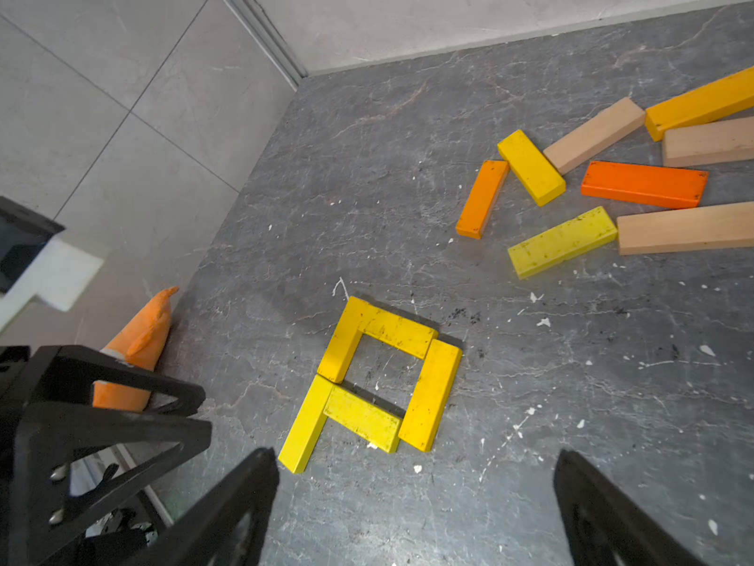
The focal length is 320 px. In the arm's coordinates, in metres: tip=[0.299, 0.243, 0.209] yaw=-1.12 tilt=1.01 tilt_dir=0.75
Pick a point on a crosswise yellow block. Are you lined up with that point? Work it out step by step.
Crosswise yellow block: pixel (362, 417)
Where the gripper would land, going straight down: (523, 462)
Gap right in the picture: about -0.146 m
Gap up in the picture: about 0.035 m
Picture right, in the arm's axes = (cos(yaw), sin(yaw)) = (cos(-1.12), sin(-1.12)) = (0.436, -0.900)
Picture up, in the arm's axes = (-sin(yaw), cos(yaw)) = (0.900, 0.436)
Move = gap right * picture right + gap up * picture up = -0.146 * (0.436, -0.900) + 0.035 * (0.900, 0.436) = (-0.032, 0.147) m
Target = tip + move = (0.299, 0.243) + (-0.032, 0.147) = (0.267, 0.390) m
Distance to move = sqrt((-0.032)^2 + 0.147^2) = 0.150 m
Lined up (within 0.02 m)? 0.150 >= 0.02, so no
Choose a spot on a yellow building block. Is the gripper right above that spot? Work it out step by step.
Yellow building block: pixel (535, 171)
Where the gripper would land, going straight down: (523, 462)
Gap right in the picture: about 0.050 m
Gap up in the picture: about 0.251 m
Picture right, in the arm's axes = (cos(yaw), sin(yaw)) = (cos(-1.12), sin(-1.12)) = (0.436, -0.900)
Picture up, in the arm's axes = (-sin(yaw), cos(yaw)) = (0.900, 0.436)
Move = gap right * picture right + gap up * picture up = 0.050 * (0.436, -0.900) + 0.251 * (0.900, 0.436) = (0.248, 0.064) m
Target = tip + move = (0.299, 0.243) + (0.248, 0.064) = (0.547, 0.307) m
Distance to move = sqrt(0.248^2 + 0.064^2) = 0.256 m
Lined up (within 0.02 m)? 0.256 >= 0.02, so no
